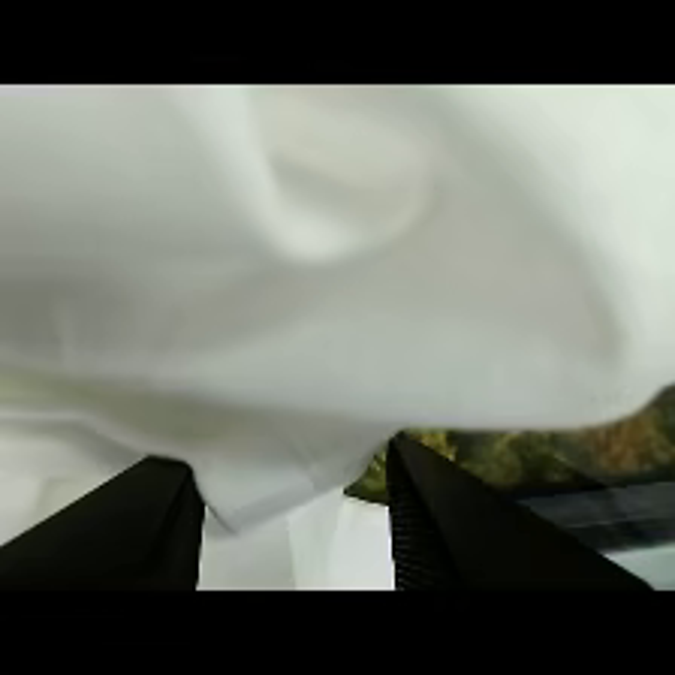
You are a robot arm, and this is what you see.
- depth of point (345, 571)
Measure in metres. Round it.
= 0.20
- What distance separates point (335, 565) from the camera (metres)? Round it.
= 0.20
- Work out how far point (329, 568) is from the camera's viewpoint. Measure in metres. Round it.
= 0.20
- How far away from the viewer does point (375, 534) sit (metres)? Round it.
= 0.20
